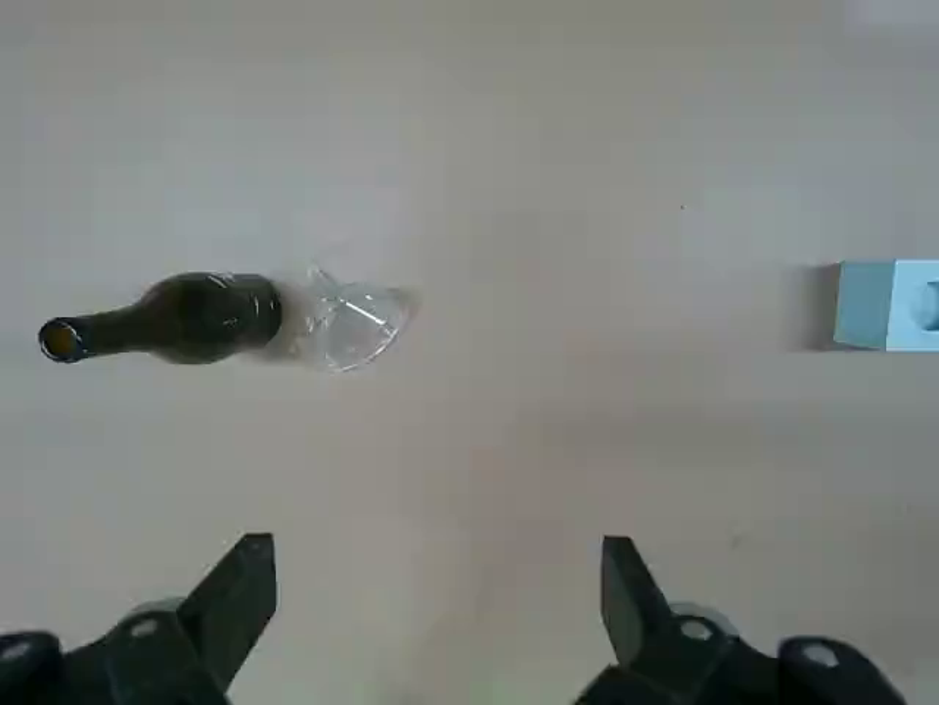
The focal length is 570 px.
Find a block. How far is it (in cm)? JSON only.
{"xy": [888, 300], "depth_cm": 56.2}
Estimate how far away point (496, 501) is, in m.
0.67
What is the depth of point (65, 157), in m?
0.61
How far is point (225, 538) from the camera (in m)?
0.68
